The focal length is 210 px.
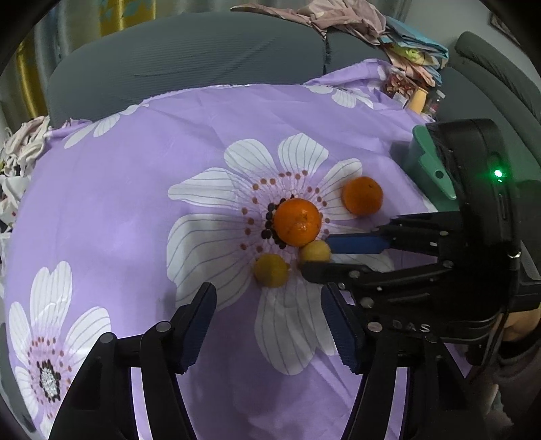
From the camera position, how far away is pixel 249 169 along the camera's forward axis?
0.201 m

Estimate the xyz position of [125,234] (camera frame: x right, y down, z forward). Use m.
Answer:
(-0.140, 0.003, 0.169)

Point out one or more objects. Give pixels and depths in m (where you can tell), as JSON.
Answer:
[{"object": "grey sofa", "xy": [189, 58]}, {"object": "green bowl", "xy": [428, 169], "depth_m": 0.192}]

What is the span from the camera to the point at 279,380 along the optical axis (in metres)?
0.119

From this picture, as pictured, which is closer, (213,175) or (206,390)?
(206,390)

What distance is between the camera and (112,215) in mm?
176

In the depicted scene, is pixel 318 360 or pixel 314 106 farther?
pixel 314 106

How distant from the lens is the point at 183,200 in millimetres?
169

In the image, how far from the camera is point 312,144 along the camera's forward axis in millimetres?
244

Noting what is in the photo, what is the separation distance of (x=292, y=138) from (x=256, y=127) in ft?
0.193

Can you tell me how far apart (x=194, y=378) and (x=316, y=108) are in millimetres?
445

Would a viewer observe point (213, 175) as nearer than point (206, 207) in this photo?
No

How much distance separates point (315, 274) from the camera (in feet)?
0.494

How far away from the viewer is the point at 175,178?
8.27 inches

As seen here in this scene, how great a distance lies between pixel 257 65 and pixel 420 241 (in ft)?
1.709

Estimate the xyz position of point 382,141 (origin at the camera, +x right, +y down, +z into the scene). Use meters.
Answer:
(0.201, -0.160, 0.307)

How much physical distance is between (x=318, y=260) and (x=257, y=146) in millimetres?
152

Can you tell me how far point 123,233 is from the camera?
169 mm
